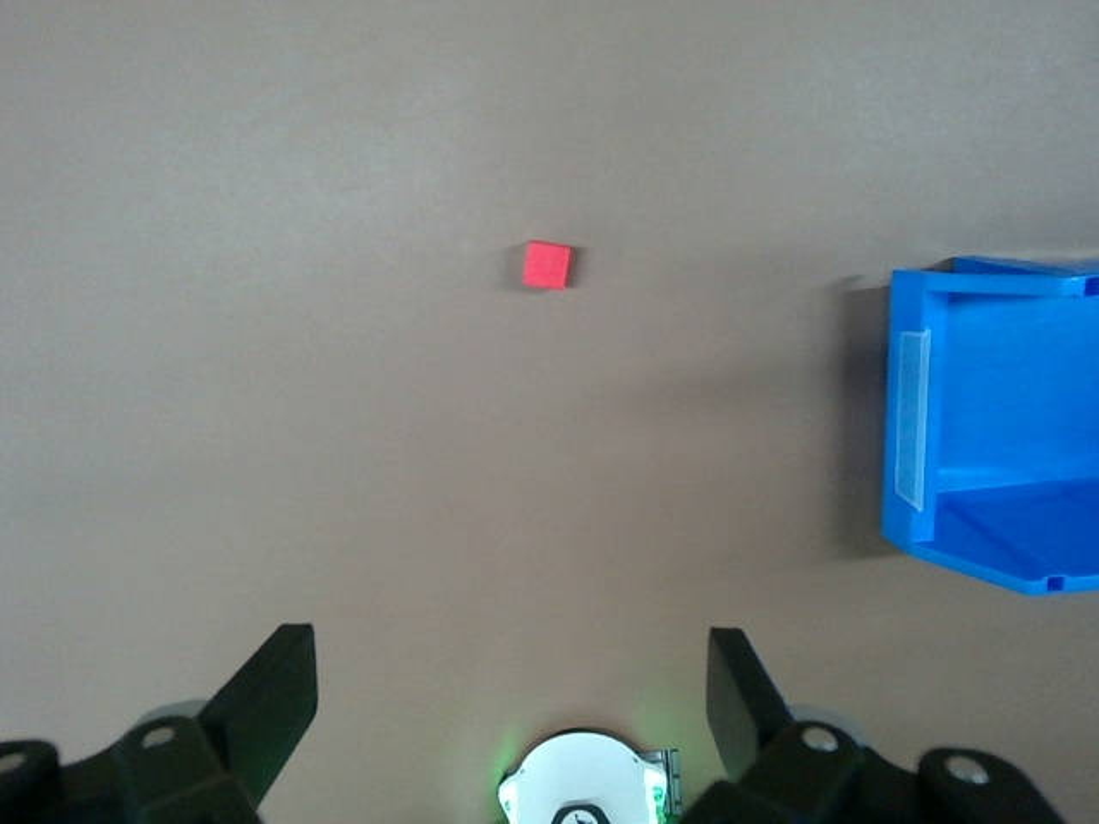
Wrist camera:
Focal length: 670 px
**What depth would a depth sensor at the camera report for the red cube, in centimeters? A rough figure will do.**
56 cm

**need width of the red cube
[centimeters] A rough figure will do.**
3 cm

